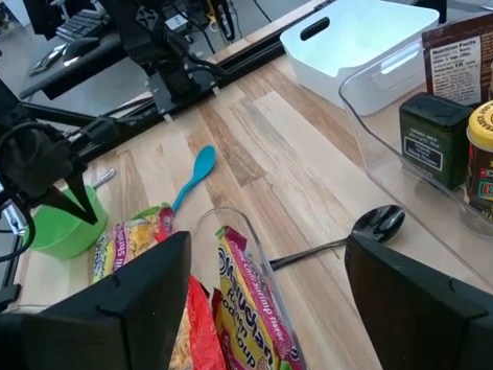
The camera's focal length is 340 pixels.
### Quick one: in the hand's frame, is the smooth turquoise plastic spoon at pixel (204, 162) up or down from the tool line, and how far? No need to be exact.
Down 0.09 metres.

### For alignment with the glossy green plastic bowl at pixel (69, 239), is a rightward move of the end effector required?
No.

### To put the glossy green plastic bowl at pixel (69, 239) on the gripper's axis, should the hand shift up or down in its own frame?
Down.

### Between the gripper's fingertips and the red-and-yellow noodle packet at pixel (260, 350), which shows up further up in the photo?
The gripper's fingertips.

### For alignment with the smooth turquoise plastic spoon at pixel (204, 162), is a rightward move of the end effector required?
No.

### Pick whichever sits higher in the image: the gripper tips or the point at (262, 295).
The gripper tips.

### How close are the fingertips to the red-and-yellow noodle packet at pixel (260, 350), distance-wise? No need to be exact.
Approx. 0.13 metres.

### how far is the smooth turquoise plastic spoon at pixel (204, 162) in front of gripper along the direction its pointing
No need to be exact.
Approx. 0.40 metres.

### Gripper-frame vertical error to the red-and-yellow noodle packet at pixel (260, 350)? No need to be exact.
Down 0.11 metres.

